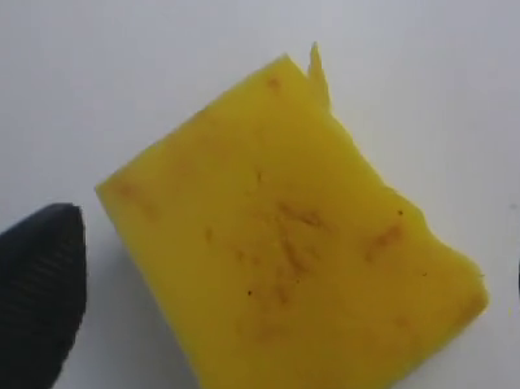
> After going 7.7 inches forward, am I still short of the thick rectangular yellow foam sponge?
A: No
B: Yes
A: No
> up or down in the cam view to aim at the thick rectangular yellow foam sponge
A: up
B: down
B: down
